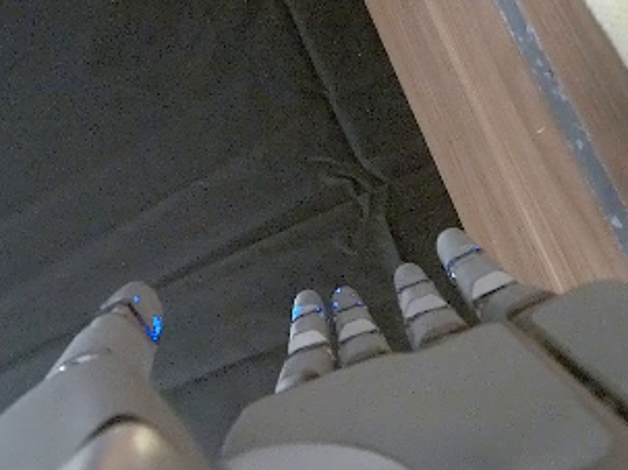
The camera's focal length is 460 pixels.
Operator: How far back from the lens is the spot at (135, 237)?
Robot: 20.8 inches
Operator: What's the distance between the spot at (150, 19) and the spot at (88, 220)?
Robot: 10.0 inches
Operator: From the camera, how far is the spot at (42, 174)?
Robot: 22.6 inches
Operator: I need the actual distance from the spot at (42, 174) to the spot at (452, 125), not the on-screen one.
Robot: 19.5 inches
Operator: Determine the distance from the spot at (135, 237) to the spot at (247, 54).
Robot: 9.5 inches
